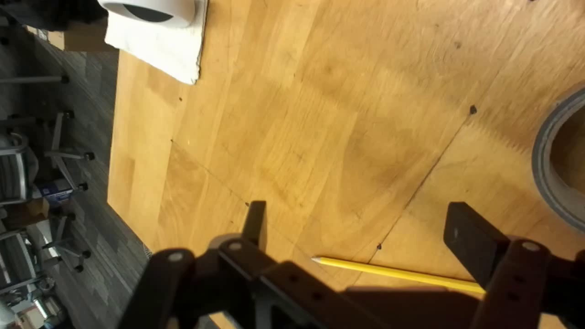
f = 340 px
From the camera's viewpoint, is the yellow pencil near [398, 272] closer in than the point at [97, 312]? Yep.
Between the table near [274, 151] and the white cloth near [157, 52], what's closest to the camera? table
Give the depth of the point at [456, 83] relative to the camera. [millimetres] 241
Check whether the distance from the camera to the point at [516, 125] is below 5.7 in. Nope.
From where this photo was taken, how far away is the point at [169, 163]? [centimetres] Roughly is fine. 47
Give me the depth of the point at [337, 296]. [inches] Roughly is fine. 3
